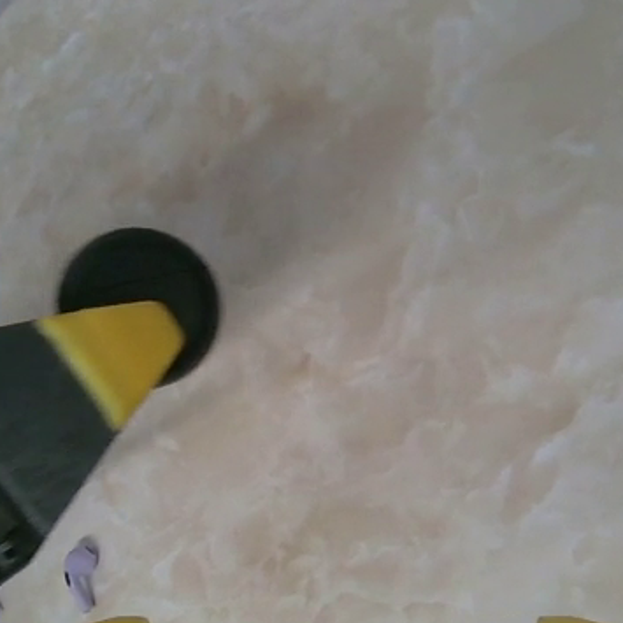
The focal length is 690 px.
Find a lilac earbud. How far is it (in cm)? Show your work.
Pixel: (83, 558)
Opposite edges: (77, 600), (84, 537)
Size in pixels = sqrt((84 - 77)**2 + (600 - 537)**2) = 63 px
True size ~ 3.3 cm
Distance from the camera = focal length * true size / size in pixels = 690 * 3.3 / 63 = 36.1 cm
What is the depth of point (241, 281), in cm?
34.1
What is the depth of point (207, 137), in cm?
36.3
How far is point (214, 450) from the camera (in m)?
0.336
